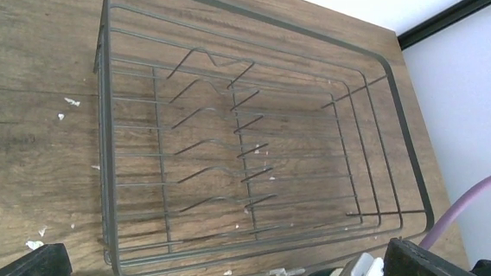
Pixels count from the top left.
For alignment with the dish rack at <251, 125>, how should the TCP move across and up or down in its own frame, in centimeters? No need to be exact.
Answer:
Right: 3 centimeters and down: 11 centimeters
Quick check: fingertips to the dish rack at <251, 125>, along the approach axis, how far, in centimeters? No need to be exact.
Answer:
35 centimeters
